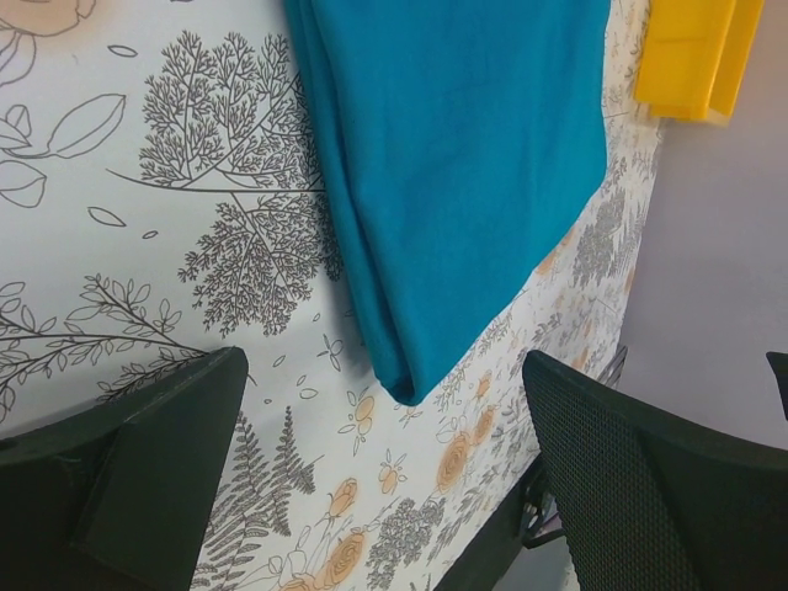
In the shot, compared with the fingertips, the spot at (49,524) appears lower.
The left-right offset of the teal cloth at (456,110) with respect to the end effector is 27 mm right.
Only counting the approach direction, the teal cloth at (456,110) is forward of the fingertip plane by 85 mm.
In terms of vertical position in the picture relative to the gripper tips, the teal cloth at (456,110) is further up.
